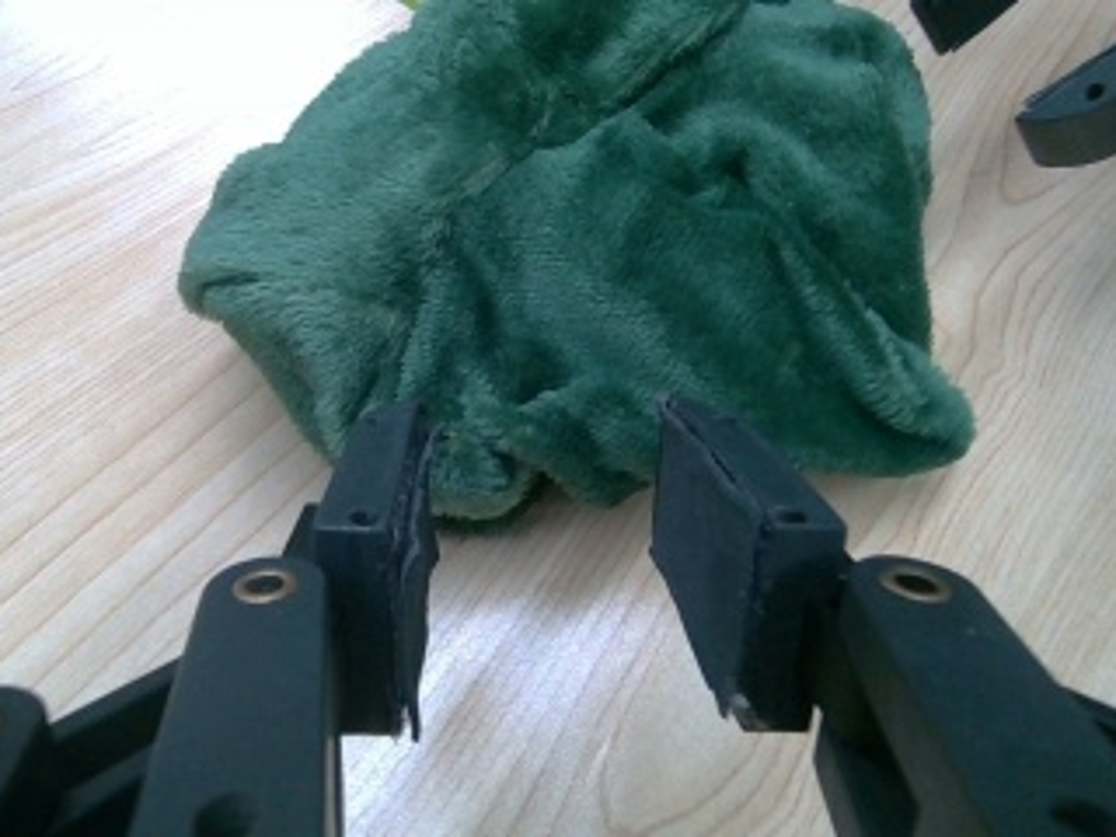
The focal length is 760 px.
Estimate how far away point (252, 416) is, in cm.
18.0
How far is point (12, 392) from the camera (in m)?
0.19
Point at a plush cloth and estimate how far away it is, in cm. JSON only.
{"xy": [577, 214], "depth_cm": 14.2}
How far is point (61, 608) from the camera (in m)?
0.16
